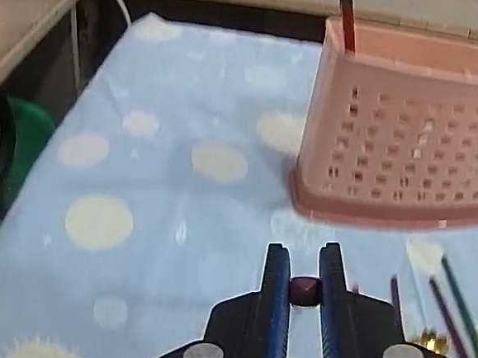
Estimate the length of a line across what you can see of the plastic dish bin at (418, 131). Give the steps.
Real size ≈ 15.9 cm
Opposite edges: (400, 228), (434, 36)
Size in the image = √((434 - 400)² + (228 - 36)²) = 195 px
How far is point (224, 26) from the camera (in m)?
0.765
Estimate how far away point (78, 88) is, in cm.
77.7
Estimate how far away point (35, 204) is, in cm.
35.3
